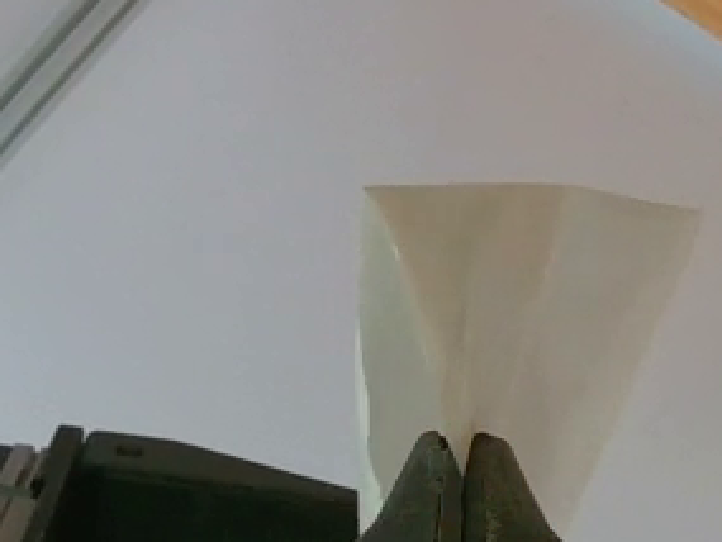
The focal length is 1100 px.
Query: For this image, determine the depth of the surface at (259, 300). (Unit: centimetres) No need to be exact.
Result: around 76 cm
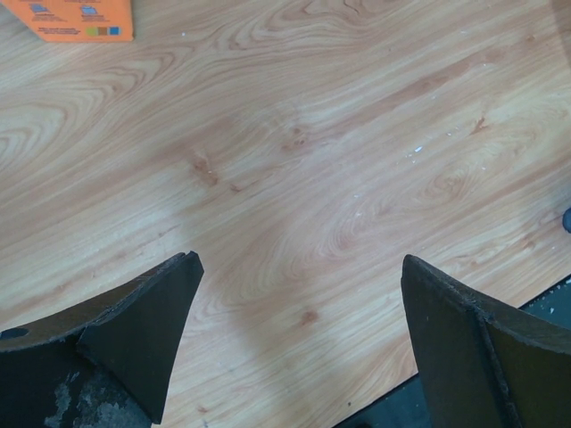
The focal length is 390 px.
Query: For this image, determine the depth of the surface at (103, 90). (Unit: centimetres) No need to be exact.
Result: around 33 cm
